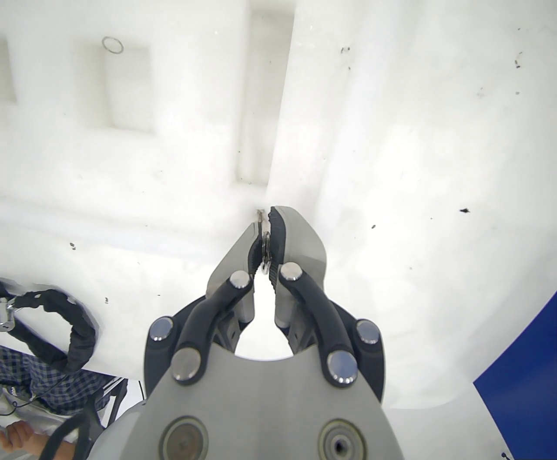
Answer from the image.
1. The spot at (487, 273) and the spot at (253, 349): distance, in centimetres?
About 29.4 centimetres
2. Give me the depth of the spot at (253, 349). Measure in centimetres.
About 28.8 centimetres
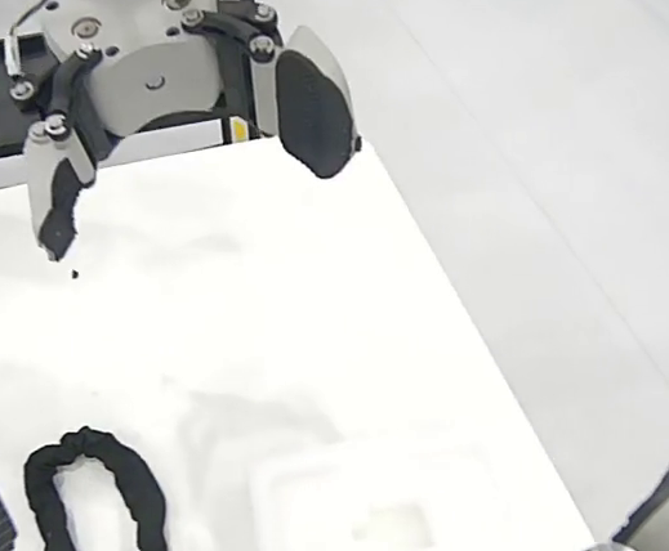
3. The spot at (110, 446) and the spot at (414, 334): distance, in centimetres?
About 28.8 centimetres
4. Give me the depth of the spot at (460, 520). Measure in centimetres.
About 43.7 centimetres
